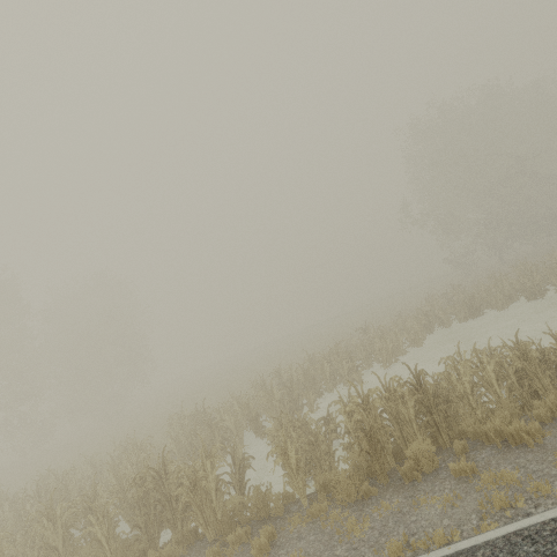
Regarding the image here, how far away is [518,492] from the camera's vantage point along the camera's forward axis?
5.46 meters

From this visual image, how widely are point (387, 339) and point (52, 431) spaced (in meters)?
31.4

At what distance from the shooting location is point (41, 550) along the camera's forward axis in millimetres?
10280

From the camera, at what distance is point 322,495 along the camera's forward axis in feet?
25.6

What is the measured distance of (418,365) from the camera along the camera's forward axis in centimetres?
1715

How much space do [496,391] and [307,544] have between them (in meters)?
5.33

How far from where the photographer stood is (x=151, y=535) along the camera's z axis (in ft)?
29.9

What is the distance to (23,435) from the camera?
3152 cm

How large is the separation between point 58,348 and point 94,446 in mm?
17339

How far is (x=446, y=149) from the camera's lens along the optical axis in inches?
1261

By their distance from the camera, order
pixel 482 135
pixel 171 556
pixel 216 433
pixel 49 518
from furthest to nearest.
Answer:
1. pixel 482 135
2. pixel 216 433
3. pixel 49 518
4. pixel 171 556

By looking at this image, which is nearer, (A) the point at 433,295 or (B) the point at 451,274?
(A) the point at 433,295

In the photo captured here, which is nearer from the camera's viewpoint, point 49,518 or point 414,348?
point 49,518

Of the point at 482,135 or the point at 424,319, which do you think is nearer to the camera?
the point at 424,319

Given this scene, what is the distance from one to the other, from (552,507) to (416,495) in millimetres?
2320

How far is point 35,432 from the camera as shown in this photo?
105 ft

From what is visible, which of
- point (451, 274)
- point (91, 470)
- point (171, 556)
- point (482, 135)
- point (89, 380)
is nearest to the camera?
point (171, 556)

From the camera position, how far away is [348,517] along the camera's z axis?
6810 millimetres

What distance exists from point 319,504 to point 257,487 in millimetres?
1442
